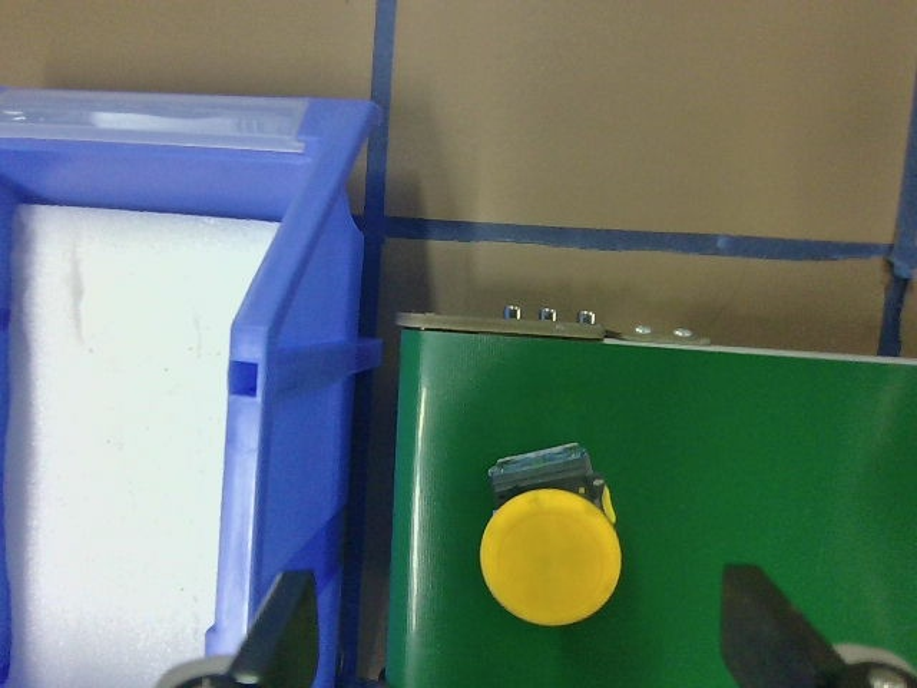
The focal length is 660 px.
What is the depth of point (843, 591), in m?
0.243
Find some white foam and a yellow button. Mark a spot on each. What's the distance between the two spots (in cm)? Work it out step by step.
White foam: at (129, 297), depth ≈ 31.5 cm
Yellow button: at (549, 543), depth ≈ 22.2 cm
Offset across the image ≈ 20.7 cm
Depth offset = 31.5 - 22.2 = 9.3 cm
Total distance = √(offset across the image² + depth offset²) = √(20.7² + 9.3²) = 22.7 cm
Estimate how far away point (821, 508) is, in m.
0.241
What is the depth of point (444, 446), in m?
0.258
